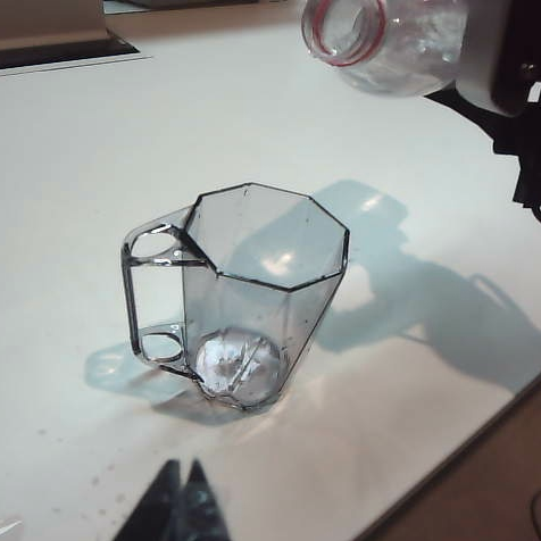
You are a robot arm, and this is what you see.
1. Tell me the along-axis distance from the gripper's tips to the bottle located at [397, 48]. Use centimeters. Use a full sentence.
Measured along the approach axis, the fingertips are short of the bottle located at [397, 48] by 19.4 centimeters.
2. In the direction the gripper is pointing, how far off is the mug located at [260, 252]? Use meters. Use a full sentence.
The forward distance from the fingertips along the gripper's axis to the mug located at [260, 252] is 0.193 meters.
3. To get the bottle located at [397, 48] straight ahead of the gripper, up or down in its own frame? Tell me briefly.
Move up.
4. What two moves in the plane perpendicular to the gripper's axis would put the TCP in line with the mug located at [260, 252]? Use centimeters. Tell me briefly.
Shift 2.3 centimeters right and 5.0 centimeters down.
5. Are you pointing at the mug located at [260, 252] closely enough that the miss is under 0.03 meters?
Nope
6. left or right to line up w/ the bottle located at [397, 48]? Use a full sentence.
Relative to the gripper, the bottle located at [397, 48] is on the right.
